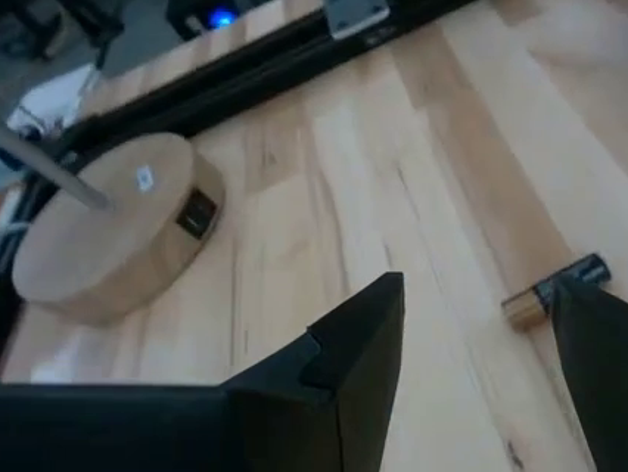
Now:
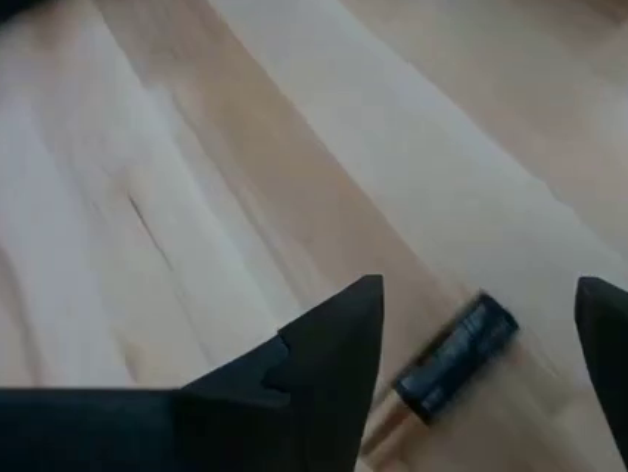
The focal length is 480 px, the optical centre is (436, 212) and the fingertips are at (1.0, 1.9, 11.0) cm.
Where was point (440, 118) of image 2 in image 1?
[592, 152]
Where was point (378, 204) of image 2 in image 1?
[541, 196]
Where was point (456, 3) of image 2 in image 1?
[622, 80]
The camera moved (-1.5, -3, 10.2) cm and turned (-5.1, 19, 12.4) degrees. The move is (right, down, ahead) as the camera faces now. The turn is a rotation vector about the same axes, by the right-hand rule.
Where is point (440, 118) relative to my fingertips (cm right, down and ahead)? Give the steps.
In image 1: (592, 152)
Lens distortion: small, but the shift is too small to rely on once the turn is undone
Depth by eye ≈ 16.9 cm
Right of the camera = (x − centre x) × depth / focal length = (440 − 436) × 16.9 / 480 = 0.1 cm
Down from the camera = (y − centre y) × depth / focal length = (118 − 212) × 16.9 / 480 = -3.3 cm
Offset = (right, down, depth) − fingertips = (0.1, -3.3, 16.9) − (1.0, 1.9, 11.0) = (-0.9, -5.2, 5.9) cm
Between the fingers? no
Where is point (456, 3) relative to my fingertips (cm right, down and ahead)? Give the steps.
In image 1: (622, 80)
Lens distortion: small, but the shift is too small to rely on once the turn is undone
Depth by eye ≈ 19.7 cm
Right of the camera = (x − centre x) × depth / focal length = (456 − 436) × 19.7 / 480 = 0.8 cm
Down from the camera = (y − centre y) × depth / focal length = (3 − 212) × 19.7 / 480 = -8.6 cm
Offset = (right, down, depth) − fingertips = (0.8, -8.6, 19.7) − (1.0, 1.9, 11.0) = (-0.2, -10.5, 8.7) cm
Between the fingers? no
